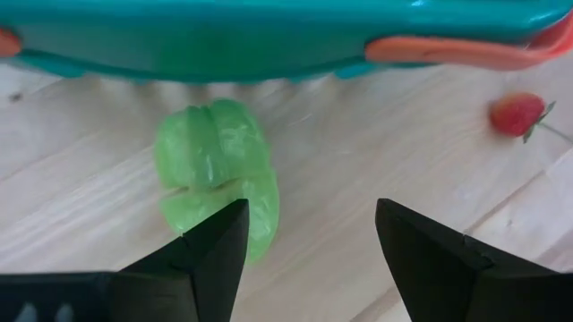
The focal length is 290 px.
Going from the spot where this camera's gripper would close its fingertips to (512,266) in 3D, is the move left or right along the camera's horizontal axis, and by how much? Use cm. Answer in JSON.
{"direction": "right", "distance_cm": 3.6}

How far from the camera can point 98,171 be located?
13.9cm

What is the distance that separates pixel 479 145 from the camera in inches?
7.15

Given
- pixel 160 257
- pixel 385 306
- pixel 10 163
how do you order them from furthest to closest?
pixel 385 306 > pixel 10 163 > pixel 160 257

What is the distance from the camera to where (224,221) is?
0.278 feet

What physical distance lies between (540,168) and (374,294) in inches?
5.54

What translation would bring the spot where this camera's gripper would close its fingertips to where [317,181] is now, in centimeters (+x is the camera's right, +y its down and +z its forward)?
(0.6, -0.9, 5.1)

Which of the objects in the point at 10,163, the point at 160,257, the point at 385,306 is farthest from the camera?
the point at 385,306

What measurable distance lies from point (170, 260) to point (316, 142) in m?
0.11

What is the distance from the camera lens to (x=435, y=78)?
0.577 ft

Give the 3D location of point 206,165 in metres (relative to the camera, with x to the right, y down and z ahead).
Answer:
(-0.034, 0.001, 0.119)

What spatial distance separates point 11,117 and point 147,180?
0.214ft

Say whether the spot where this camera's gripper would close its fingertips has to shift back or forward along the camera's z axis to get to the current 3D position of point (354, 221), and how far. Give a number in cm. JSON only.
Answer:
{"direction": "forward", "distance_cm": 5.5}

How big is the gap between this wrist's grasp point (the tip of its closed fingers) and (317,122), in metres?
0.07

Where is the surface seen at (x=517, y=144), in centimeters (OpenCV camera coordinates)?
(14.9, -1.3, 18.8)

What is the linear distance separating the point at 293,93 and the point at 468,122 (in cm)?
11.3

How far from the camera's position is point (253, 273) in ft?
0.50

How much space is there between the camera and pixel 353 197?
0.540 ft

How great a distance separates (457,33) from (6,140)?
0.592ft

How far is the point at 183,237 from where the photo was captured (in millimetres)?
74

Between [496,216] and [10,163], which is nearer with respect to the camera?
[10,163]

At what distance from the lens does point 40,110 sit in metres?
0.13

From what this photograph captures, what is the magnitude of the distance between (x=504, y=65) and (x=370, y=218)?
0.11m

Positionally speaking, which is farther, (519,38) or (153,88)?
(153,88)

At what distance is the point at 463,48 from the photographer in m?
0.07

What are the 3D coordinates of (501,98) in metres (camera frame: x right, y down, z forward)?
(0.137, -0.042, 0.184)
